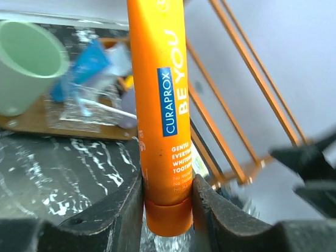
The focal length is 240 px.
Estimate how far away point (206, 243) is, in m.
0.092
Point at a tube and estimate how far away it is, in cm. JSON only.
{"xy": [162, 91], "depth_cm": 11.0}
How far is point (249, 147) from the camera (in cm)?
65.4
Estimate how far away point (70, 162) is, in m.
0.445
